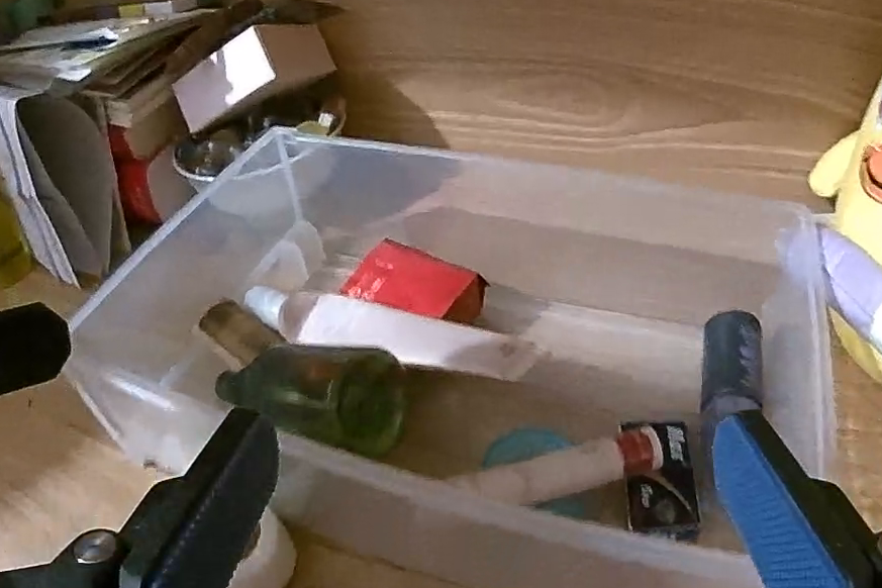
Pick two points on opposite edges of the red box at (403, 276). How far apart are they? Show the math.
Actual size ≈ 6.2 cm
Endpoints: (358, 265), (484, 298)
Size in pixels = √((484 - 358)² + (298 - 265)²) = 130 px
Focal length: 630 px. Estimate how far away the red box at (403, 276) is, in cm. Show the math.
Distance = focal length × actual size / size in pixels = 630 × 6.2 / 130 = 30.0 cm
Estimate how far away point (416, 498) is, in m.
0.149
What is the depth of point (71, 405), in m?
0.262
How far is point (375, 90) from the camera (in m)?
0.384
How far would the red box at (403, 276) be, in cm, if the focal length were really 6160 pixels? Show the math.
Distance = focal length × actual size / size in pixels = 6160 × 6.2 / 130 = 293.8 cm
